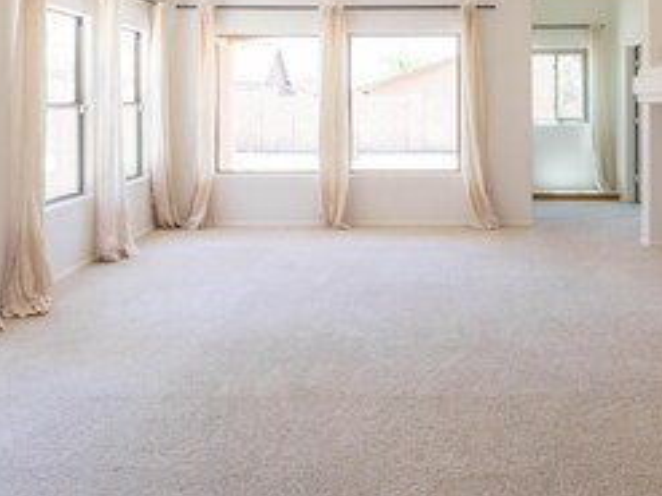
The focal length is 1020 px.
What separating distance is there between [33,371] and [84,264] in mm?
3465

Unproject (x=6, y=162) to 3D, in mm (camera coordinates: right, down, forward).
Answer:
(-2032, -562, 6952)

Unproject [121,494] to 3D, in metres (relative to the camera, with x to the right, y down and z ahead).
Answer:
(-0.66, 0.80, 3.56)

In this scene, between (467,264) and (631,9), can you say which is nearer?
(467,264)

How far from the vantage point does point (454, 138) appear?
1110 centimetres

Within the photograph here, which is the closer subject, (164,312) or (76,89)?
(164,312)

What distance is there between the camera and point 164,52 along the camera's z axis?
10814 mm

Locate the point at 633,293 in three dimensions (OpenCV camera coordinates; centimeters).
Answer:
(206, 32, 674)

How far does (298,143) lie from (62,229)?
367 cm

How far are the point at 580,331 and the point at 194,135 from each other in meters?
6.43

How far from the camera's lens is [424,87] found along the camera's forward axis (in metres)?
11.0

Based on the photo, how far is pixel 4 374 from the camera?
5291 mm

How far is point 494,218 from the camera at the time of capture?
10564mm

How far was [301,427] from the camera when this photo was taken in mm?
4172

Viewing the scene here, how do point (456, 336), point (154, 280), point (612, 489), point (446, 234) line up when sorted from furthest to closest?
point (446, 234), point (154, 280), point (456, 336), point (612, 489)

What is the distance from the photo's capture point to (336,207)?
10.9 m

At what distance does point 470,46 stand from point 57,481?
7.66 meters

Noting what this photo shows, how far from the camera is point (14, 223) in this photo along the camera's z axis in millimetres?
6881

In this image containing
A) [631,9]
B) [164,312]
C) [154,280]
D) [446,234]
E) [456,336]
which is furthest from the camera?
[631,9]

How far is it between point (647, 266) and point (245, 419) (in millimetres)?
4579

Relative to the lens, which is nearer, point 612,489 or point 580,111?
point 612,489

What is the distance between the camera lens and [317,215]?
1106cm

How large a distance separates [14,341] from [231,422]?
2.15 metres
